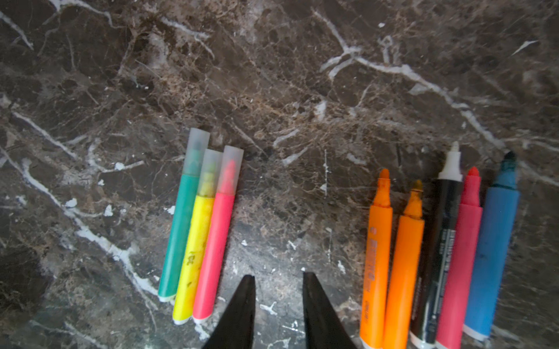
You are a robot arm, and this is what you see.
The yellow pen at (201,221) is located 3.4 in from the end effector's fingertips.
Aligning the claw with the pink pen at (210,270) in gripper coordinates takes 2.1 in to the left and 1.7 in down.
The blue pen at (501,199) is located 6.3 in from the end effector's fingertips.
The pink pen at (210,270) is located 3.2 in from the end effector's fingertips.
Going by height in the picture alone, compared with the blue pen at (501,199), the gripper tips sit lower.
